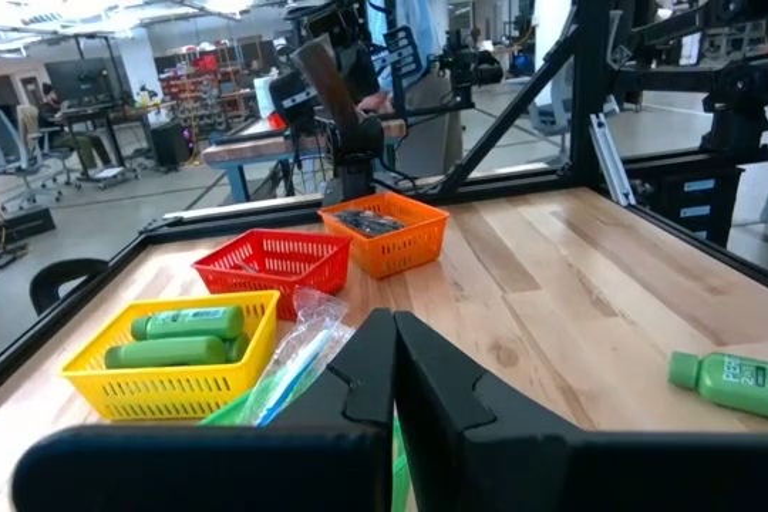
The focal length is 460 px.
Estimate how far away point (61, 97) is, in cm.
397.5
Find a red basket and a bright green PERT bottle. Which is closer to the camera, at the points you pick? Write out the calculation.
Red basket: pixel (297, 258), depth ~ 56.0 cm
Bright green PERT bottle: pixel (747, 384), depth ~ 27.9 cm
Compare the depths: 27.9 < 56.0
Closer to the camera: bright green PERT bottle
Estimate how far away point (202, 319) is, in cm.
39.0
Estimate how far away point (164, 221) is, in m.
0.814
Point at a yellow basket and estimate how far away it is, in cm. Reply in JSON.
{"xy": [181, 391], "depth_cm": 34.4}
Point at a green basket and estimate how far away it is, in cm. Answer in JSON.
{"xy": [231, 407], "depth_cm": 27.8}
